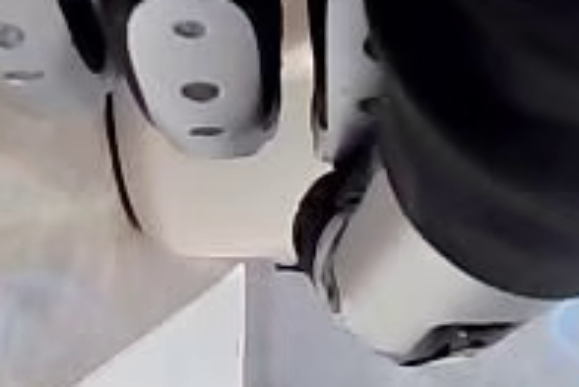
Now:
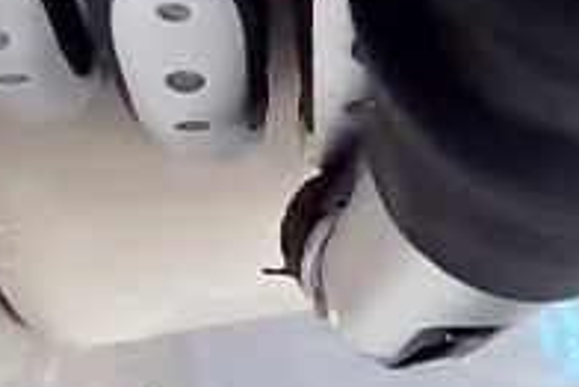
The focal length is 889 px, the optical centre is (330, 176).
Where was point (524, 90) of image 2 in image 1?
on the gripper
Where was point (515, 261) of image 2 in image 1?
on the gripper
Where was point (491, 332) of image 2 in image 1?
on the gripper
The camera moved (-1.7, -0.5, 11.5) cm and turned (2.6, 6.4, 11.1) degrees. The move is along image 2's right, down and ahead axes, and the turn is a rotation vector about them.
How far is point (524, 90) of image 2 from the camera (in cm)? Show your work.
Match in image 1: it moves with the camera, so can't triangulate
Estimated depth ≈ 6.4 cm
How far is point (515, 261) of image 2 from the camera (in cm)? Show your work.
Match in image 1: it moves with the camera, so can't triangulate
Estimated depth ≈ 8.4 cm
